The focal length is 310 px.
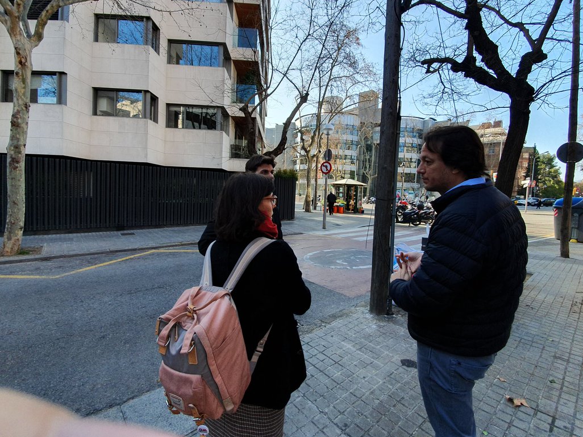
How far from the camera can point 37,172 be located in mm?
10345

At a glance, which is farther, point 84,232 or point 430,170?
point 84,232

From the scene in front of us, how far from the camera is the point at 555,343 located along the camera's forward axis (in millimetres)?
3795

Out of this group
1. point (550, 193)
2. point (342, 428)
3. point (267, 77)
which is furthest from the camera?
point (550, 193)

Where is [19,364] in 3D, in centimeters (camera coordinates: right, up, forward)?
(-267, -143, 317)

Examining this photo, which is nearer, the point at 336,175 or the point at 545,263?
the point at 545,263

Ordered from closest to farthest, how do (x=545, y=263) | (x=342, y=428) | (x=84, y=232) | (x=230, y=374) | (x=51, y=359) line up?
1. (x=230, y=374)
2. (x=342, y=428)
3. (x=51, y=359)
4. (x=545, y=263)
5. (x=84, y=232)

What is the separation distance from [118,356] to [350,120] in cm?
5985

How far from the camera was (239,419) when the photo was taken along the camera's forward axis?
1.62 meters

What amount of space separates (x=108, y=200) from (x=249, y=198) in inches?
484

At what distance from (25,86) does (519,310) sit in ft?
36.3

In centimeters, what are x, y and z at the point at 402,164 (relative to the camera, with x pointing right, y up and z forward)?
(1554, 757, 4358)

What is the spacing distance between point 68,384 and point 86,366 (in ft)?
0.92

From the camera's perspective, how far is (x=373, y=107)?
68.9 feet

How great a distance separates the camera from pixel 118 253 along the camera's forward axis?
27.9 ft

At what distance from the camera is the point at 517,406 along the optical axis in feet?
8.55

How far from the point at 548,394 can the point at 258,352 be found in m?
2.86

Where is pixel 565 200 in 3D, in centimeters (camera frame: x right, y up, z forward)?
(831, 57, 941)

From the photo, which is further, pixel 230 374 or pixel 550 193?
pixel 550 193

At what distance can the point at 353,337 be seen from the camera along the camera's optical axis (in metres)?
3.75

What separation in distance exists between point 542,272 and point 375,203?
228 inches

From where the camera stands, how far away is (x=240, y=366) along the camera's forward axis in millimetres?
1425

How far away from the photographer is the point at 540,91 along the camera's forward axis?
4.89 metres
